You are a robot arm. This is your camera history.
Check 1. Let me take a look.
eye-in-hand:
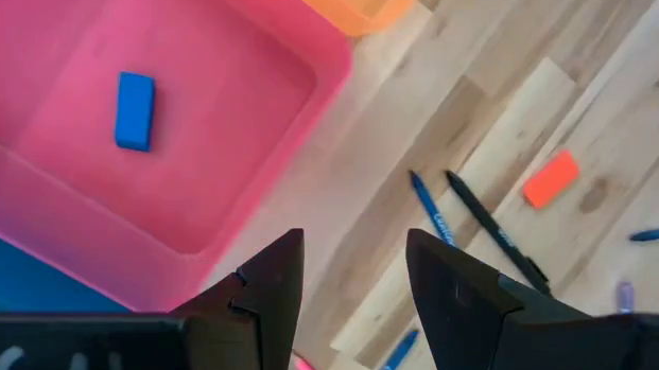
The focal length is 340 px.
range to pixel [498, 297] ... 65 millimeters.
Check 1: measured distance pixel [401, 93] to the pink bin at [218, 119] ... 132 millimeters.
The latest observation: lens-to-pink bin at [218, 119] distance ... 239 millimeters.
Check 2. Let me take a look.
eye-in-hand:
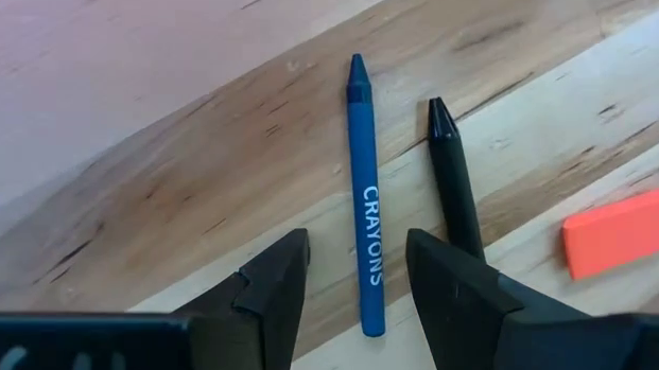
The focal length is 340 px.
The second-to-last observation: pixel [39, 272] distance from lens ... 241 millimeters.
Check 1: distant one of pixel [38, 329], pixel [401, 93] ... Pixel [401, 93].
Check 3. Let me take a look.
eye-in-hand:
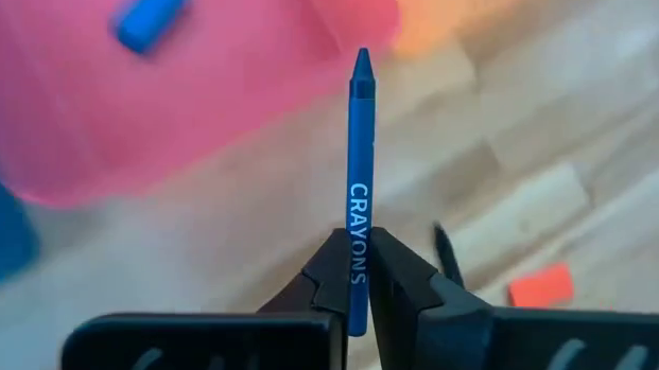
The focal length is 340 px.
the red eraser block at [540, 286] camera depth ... 237 millimeters.
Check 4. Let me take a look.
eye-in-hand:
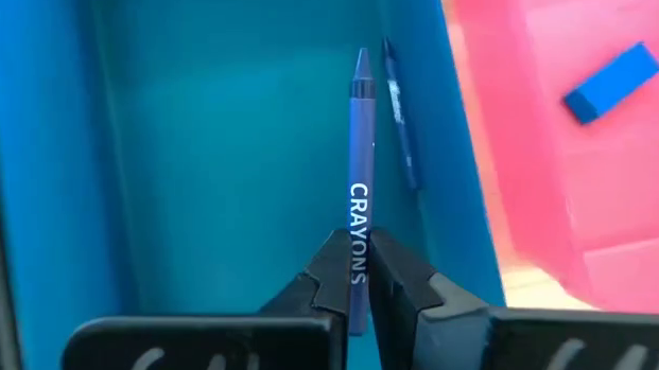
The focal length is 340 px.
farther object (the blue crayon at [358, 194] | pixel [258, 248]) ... Pixel [258, 248].
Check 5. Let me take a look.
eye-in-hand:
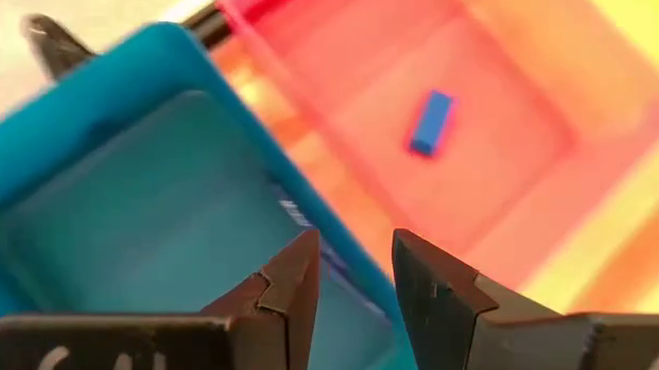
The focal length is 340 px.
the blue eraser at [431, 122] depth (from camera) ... 254 millimeters.
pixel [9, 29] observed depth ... 245 millimeters.
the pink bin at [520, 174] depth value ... 265 millimeters.
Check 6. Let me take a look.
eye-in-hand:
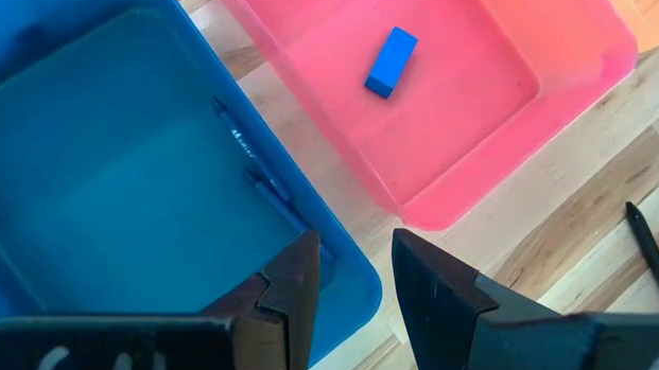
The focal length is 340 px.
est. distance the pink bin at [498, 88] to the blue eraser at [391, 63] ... 92 millimeters.
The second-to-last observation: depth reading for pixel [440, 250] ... 89 millimeters.
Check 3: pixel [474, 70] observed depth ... 245 millimeters.
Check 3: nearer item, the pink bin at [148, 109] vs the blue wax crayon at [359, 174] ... The blue wax crayon.
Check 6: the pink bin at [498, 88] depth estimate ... 269 millimeters.
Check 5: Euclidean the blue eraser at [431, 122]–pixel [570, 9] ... 153 millimeters.
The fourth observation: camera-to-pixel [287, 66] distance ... 202 millimeters.
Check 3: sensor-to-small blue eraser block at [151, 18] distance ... 203 millimeters.
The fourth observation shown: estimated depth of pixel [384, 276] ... 77 millimeters.
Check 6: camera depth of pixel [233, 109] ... 224 millimeters.
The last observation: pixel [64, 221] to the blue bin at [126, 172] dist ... 49 millimeters.
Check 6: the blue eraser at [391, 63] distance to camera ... 247 millimeters.
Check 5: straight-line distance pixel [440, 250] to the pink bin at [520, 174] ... 214 millimeters.
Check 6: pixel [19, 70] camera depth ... 220 millimeters.
